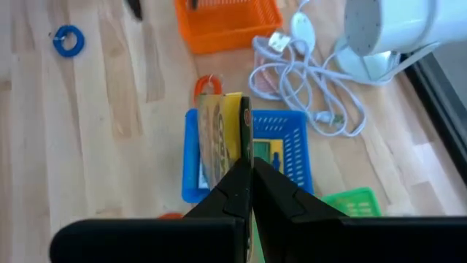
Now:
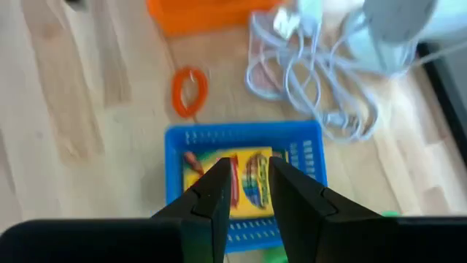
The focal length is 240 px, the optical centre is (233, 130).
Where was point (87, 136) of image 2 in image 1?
[132, 122]
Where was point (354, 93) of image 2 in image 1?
[343, 98]
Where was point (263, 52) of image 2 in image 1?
[263, 64]
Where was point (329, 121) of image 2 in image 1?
[318, 118]
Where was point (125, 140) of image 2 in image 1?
[158, 126]
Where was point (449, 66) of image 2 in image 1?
[432, 77]
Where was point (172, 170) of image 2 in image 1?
[189, 141]
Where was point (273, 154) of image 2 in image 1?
[269, 141]
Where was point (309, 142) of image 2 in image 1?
[297, 129]
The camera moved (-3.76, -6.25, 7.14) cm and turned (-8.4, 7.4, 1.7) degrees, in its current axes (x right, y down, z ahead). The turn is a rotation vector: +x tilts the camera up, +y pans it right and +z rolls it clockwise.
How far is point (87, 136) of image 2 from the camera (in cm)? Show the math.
Same point in image 1: (132, 122)
Lens distortion: small
Without the rotation = (132, 122) rotated by (8.4, -7.4, -1.7) degrees = (90, 88)
Disparity in y = 88 - 136 = -48 px
Pixels from centre = 88 - 130 = -42 px
Depth = (focal length * move down - pixels from centre * move ahead) / disparity = (240 * (-6.25) - (-42) * 7.14) / (-48) = (-1500 - (-299.88)) / (-48) = -1200.12 / (-48) = 25.0 cm
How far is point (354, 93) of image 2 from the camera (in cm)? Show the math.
Same point in image 1: (343, 98)
Lens distortion: small
Without the rotation = (343, 98) rotated by (8.4, -7.4, -1.7) degrees = (309, 61)
Disparity in x = 309 - 354 = -45 px
Pixels from centre = 309 - 233 = 76 px
Depth = (focal length * move right - pixels from centre * move ahead) / disparity = (240 * (-3.76) - 76 * 7.14) / (-45) = (-902.4 - 542.64) / (-45) = -1445.04 / (-45) = 32.1 cm
